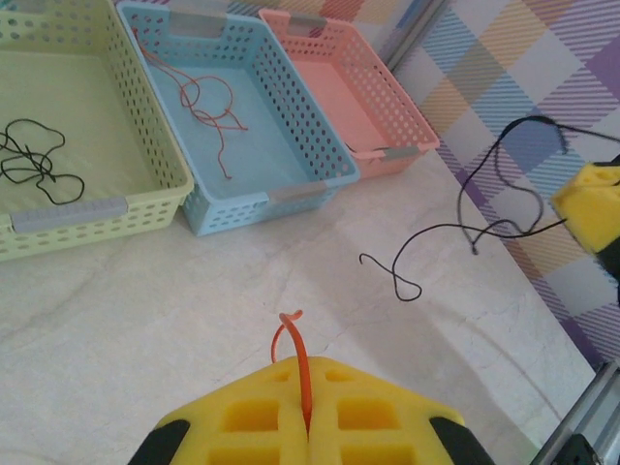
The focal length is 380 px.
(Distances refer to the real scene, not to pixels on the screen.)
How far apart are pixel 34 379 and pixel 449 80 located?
83.0cm

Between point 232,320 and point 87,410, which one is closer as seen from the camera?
point 87,410

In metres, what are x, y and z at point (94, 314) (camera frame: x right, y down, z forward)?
(-0.188, 0.072, 0.338)

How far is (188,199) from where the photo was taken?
0.40 metres

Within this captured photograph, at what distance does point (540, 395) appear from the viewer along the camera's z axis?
0.53 m

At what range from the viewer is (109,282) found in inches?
14.08

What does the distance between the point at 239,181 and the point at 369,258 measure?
202 millimetres

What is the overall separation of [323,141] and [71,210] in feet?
1.03

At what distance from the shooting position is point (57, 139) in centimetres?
40.4

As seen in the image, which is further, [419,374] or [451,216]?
[451,216]

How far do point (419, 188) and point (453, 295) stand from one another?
200 mm

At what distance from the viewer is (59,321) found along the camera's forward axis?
0.32 m

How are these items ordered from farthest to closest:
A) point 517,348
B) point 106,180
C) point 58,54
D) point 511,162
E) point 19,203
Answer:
1. point 511,162
2. point 517,348
3. point 58,54
4. point 106,180
5. point 19,203

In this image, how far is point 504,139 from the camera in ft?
2.38

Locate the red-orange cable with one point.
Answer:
[303,373]

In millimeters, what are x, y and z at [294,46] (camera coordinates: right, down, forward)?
(-16, -326, 657)

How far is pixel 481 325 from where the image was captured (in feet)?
1.82

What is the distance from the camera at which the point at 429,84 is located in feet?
2.69
